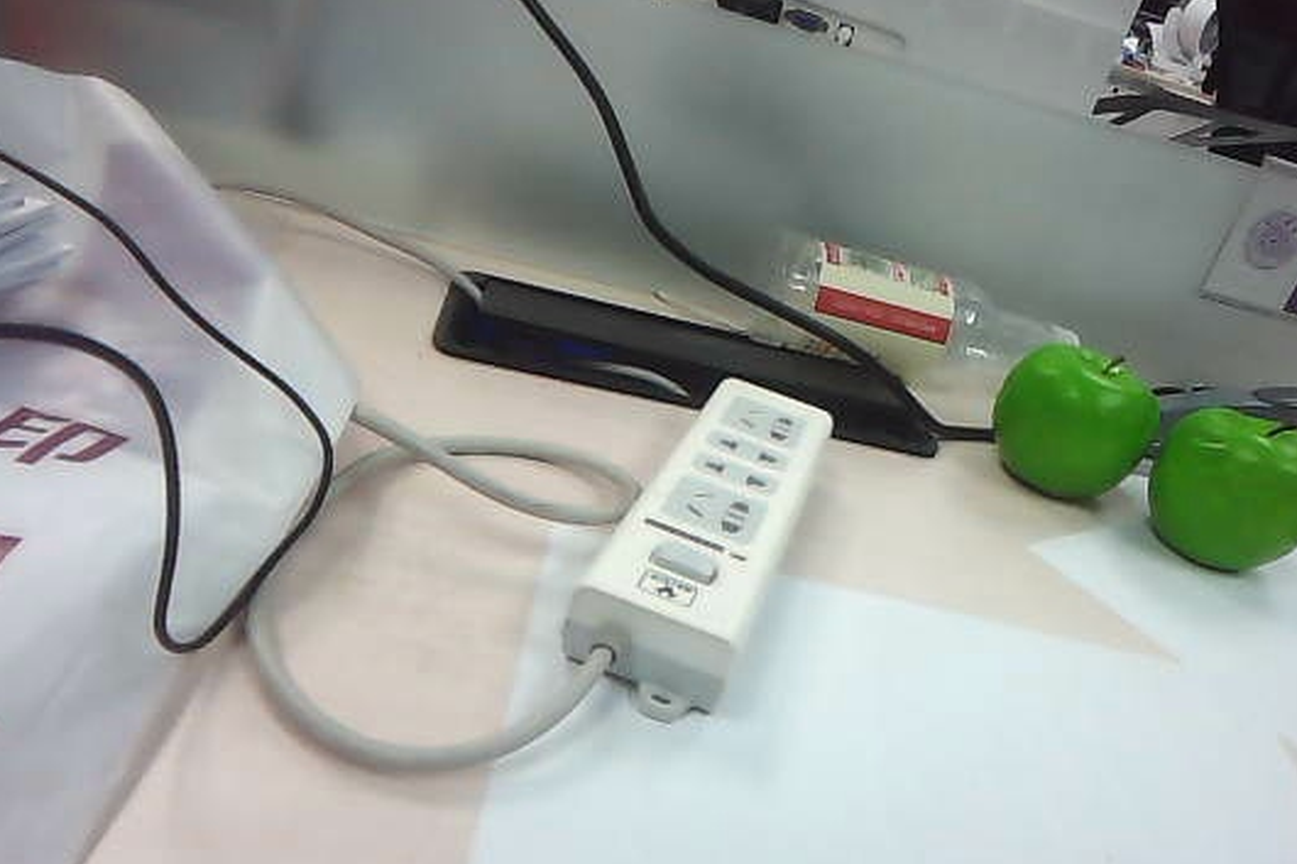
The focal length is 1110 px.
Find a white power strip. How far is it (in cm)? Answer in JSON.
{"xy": [671, 595], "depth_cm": 35.1}
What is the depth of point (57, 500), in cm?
30.9
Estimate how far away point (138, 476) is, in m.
0.332
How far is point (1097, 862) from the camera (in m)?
0.353
